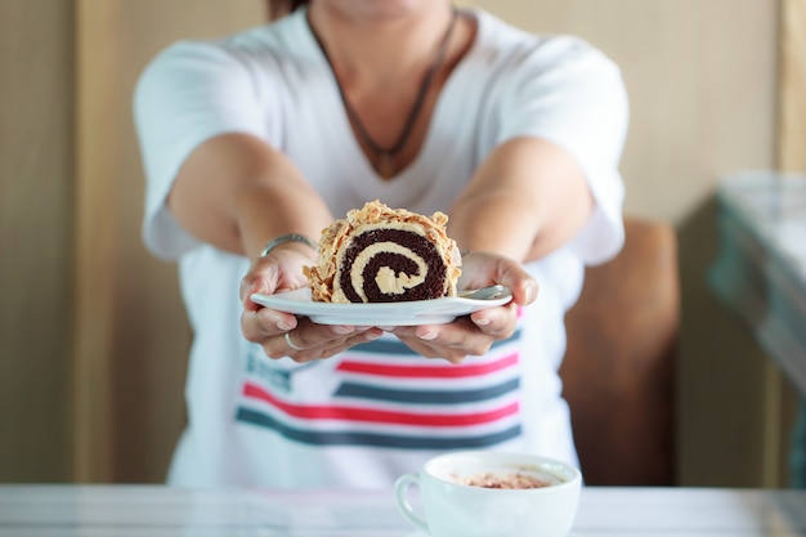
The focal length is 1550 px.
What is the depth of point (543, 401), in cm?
146.4
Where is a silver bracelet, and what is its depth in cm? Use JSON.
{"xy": [287, 240], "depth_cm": 114.4}
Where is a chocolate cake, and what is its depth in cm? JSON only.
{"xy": [385, 258], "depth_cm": 107.1}
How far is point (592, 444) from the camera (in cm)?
162.0
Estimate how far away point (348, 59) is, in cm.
148.1
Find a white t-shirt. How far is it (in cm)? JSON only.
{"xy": [383, 374], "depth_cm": 139.1}
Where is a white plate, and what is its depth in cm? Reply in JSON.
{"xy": [377, 312], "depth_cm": 94.9}
